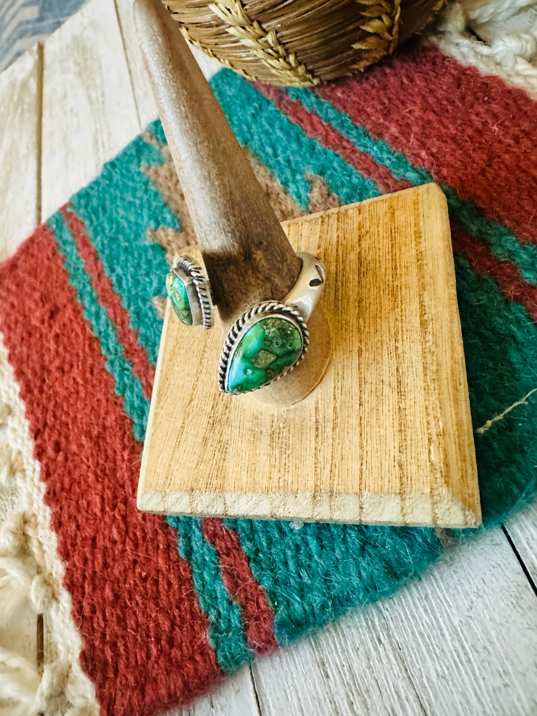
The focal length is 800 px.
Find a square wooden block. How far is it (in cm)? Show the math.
Position in the image: (355, 404)
Endpoints: (166, 513), (452, 278)
Span in pixels = sqrt((452 - 166)^2 + (513 - 278)^2) = 370 px
True span ≈ 7.2 cm
Depth = focal length * true span / span in pixels = 800 * 7.2 / 370 = 15.6 cm
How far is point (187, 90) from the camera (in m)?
0.131
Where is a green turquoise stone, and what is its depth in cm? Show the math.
Position in the image: (263, 354)
Endpoints: (228, 389), (293, 324)
Span in pixels = sqrt((293 - 228)^2 + (389 - 324)^2) = 92 px
True span ≈ 1.6 cm
Depth = focal length * true span / span in pixels = 800 * 1.6 / 92 = 13.9 cm
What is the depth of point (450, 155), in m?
0.192
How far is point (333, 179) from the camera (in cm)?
20.4
